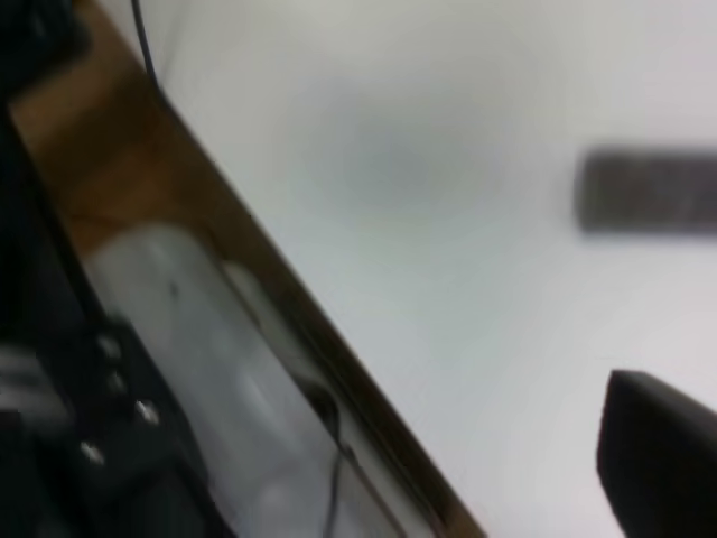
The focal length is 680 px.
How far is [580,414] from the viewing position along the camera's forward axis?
0.280m

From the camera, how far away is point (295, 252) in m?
0.320

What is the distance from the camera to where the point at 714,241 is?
29.8 centimetres

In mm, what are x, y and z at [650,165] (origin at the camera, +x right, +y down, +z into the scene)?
(133, -45, 313)

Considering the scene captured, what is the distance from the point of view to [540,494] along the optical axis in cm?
27.4

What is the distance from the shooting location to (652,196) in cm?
30.9

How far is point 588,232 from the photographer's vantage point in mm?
309

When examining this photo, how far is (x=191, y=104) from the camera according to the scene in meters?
0.355

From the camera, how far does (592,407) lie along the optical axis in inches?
11.06

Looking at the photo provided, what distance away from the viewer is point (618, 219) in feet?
1.012
